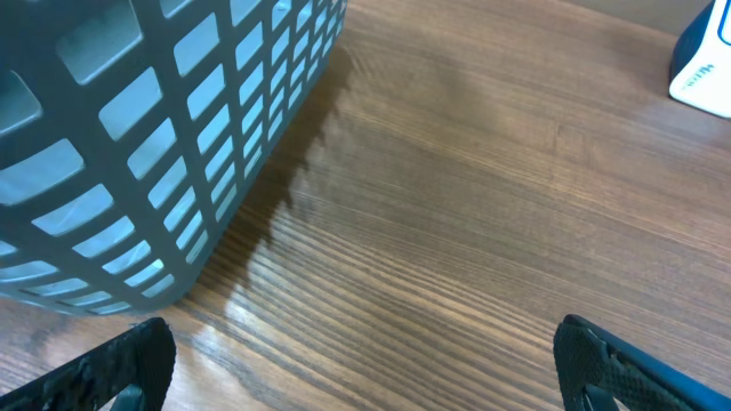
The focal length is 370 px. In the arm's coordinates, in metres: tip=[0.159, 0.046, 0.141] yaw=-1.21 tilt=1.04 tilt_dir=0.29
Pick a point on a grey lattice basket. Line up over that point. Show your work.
Grey lattice basket: at (105, 252)
Going straight down, the gripper lands at: (332, 400)
Gap right in the picture ≈ -0.098 m
Gap up in the picture ≈ 0.039 m
Picture right, in the arm's axes = (cos(yaw), sin(yaw)) = (cos(-1.21), sin(-1.21)) = (0.353, -0.936)
Picture up, in the arm's axes = (-sin(yaw), cos(yaw)) = (0.936, 0.353)
Move = gap right * picture right + gap up * picture up = -0.098 * (0.353, -0.936) + 0.039 * (0.936, 0.353) = (0.002, 0.105) m
New position = tip + move = (0.159, 0.046) + (0.002, 0.105) = (0.161, 0.151) m
Distance to move = sqrt(0.002^2 + 0.105^2) = 0.105 m
Lined up before the move (within 0.02 m)? 0.105 >= 0.02, so no
